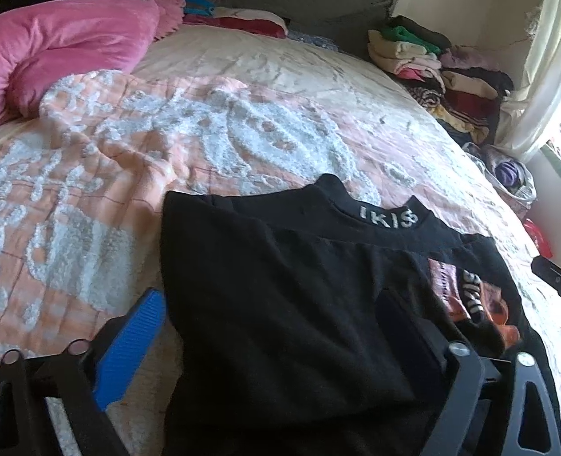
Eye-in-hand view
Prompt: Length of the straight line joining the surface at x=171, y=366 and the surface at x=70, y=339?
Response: About 66 mm, straight-line.

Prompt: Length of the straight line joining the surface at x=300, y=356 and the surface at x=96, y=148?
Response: About 263 mm, straight-line.

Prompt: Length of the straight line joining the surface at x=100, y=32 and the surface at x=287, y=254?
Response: About 514 mm, straight-line.

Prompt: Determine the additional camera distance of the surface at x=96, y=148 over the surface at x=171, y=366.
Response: Just about 90 mm.

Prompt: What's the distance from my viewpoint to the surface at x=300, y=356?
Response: 140 mm, roughly.

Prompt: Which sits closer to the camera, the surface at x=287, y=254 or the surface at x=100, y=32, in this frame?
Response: That would be the surface at x=287, y=254.

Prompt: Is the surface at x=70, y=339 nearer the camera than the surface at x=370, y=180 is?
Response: yes

